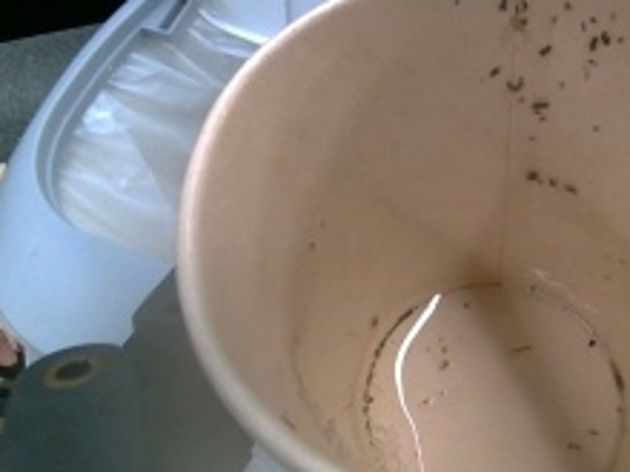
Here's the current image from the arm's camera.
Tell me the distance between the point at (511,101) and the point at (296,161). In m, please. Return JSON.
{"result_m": 0.038}
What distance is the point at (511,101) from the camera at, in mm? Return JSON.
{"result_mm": 100}
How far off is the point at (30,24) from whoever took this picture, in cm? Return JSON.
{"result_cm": 141.9}
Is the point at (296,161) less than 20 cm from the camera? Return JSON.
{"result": true}
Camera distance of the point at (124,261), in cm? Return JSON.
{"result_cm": 19.2}
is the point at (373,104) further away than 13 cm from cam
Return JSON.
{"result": false}
